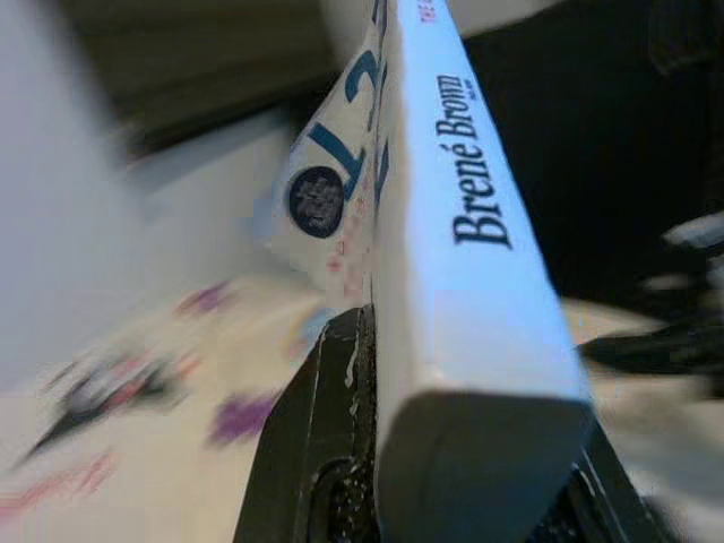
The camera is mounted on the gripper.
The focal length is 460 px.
From the viewpoint of this photo, the surface at (x=312, y=172) is 0.161 m away.
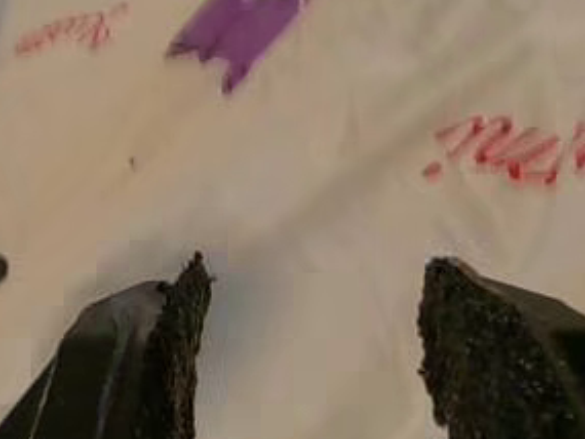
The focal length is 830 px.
From the viewpoint of this photo, the surface at (x=193, y=89) is 0.451 m away.
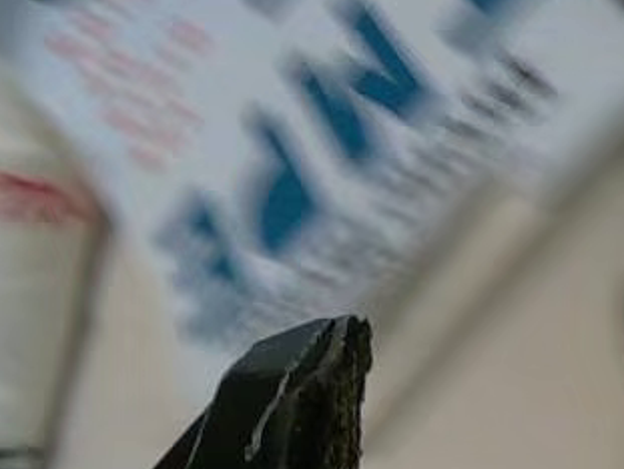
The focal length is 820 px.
From the viewpoint of this photo, the surface at (x=43, y=201) is 0.349 m away.
